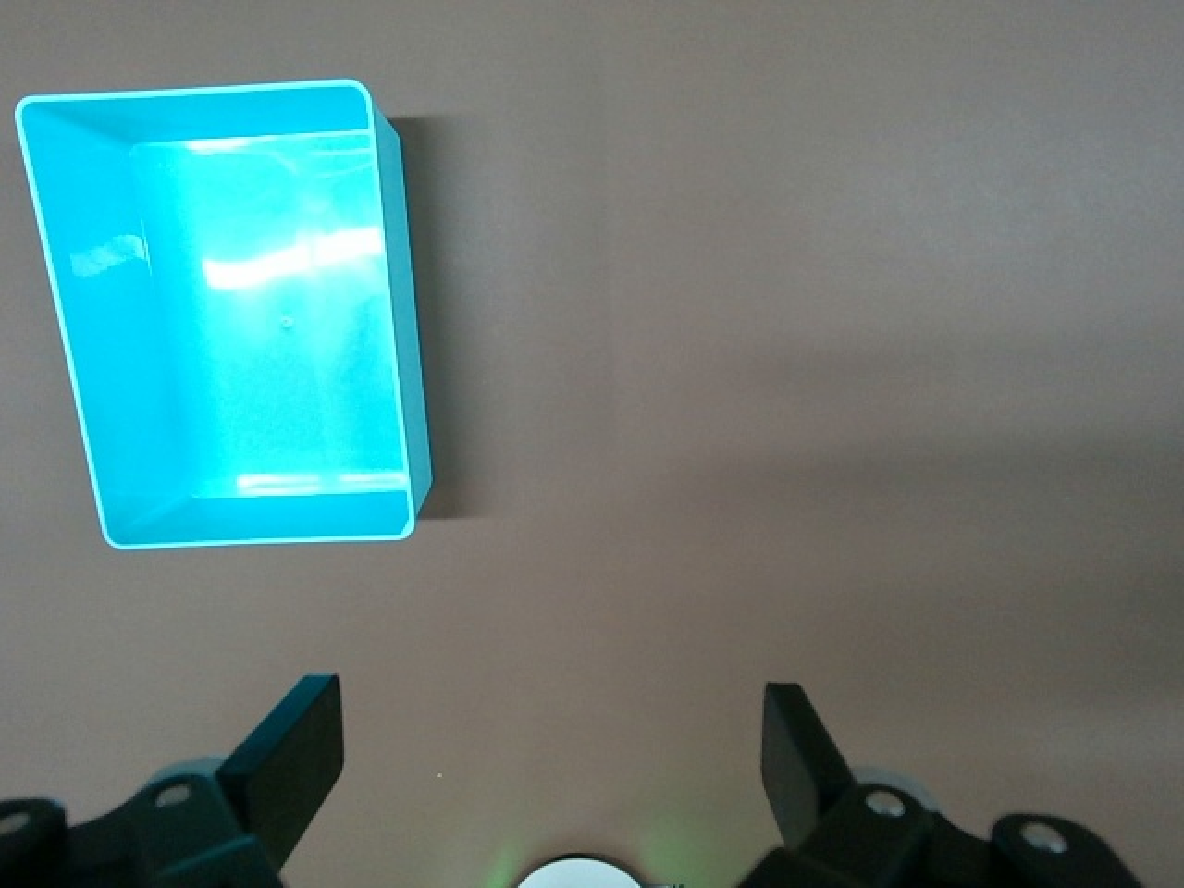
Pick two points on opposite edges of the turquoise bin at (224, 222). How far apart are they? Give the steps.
Actual size ≈ 32.3 cm
Edges: (204, 89), (247, 542)
Size in pixels = √((247 − 204)² + (542 − 89)²) = 455 px
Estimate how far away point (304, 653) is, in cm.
67.2
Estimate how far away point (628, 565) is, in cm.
65.0
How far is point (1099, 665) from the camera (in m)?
0.669
